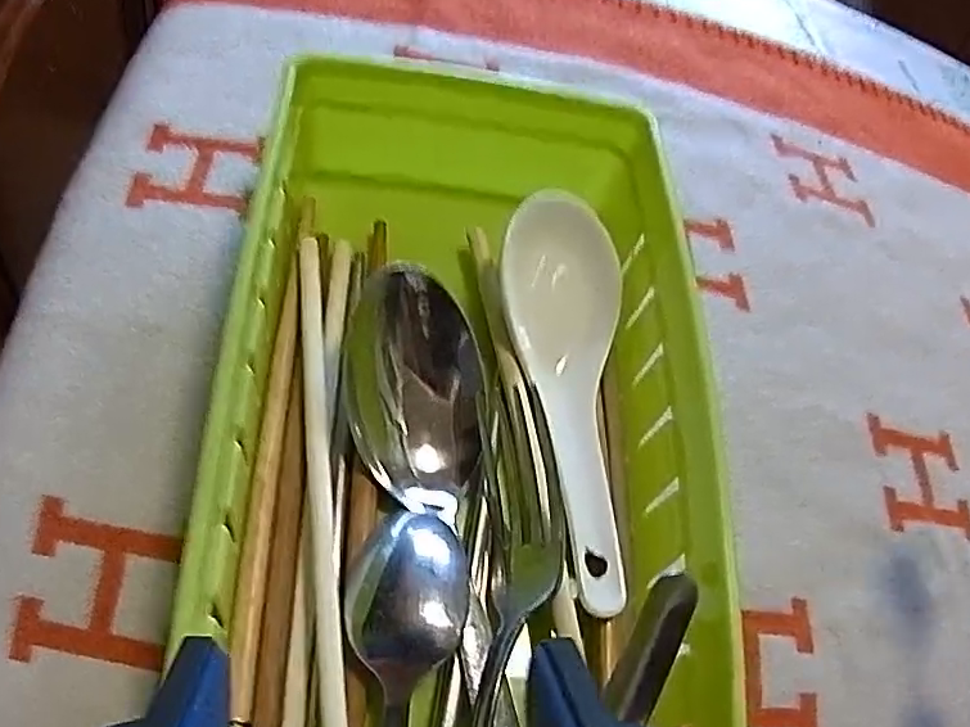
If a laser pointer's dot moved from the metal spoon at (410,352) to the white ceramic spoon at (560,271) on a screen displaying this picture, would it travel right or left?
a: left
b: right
b

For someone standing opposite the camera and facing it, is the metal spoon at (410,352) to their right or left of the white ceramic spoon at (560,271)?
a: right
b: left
a

